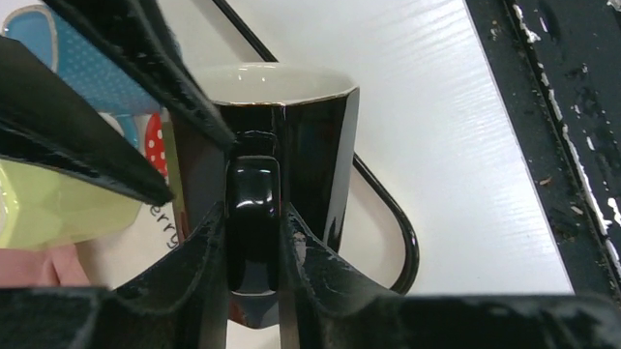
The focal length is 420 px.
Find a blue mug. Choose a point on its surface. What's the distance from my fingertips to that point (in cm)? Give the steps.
Where the fingertips would meet: at (253, 209), depth ≈ 14.9 cm
Blue mug: at (34, 27), depth ≈ 24.8 cm
Ahead = object depth - fingertip depth = 24.8 - 14.9 = 9.9 cm
Right of the fingertips ≈ -13.2 cm
Down from the fingertips ≈ -9.6 cm
Distance = √(ahead² + right² + down²) = √(9.9² + (-13.2)² + (-9.6)²) = 19.1 cm
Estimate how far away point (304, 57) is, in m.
0.29
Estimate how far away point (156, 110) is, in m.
0.34
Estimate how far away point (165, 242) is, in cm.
34.9
